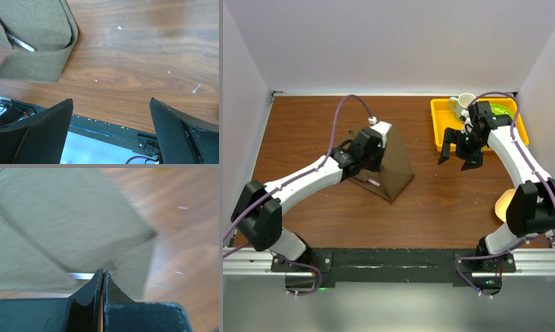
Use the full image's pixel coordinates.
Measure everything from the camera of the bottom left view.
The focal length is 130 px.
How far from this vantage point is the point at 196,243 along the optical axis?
0.290 m

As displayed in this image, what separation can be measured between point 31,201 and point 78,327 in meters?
0.282

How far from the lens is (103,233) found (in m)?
0.270

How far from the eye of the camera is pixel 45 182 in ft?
0.841

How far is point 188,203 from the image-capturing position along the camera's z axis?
0.285m

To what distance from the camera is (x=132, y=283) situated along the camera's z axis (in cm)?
28.0

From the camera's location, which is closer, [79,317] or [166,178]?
[79,317]

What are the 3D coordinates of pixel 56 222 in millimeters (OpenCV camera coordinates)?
(-108, -56, 261)

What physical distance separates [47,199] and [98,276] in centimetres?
21.8

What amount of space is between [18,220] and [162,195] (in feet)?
0.964

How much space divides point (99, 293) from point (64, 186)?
0.250m

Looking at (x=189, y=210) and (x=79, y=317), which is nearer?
(x=79, y=317)

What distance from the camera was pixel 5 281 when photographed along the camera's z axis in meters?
0.257

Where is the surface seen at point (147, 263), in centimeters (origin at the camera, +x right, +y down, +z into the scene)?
(7.5, 2.7, 28.2)

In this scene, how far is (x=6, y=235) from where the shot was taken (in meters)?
0.252

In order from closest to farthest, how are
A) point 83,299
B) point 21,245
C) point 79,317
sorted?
point 79,317
point 83,299
point 21,245

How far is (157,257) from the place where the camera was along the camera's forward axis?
28.3 centimetres

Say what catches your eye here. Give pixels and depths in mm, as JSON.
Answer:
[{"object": "cloth", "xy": [85, 219], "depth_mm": 266}, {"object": "silver knife", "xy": [80, 276], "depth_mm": 262}]
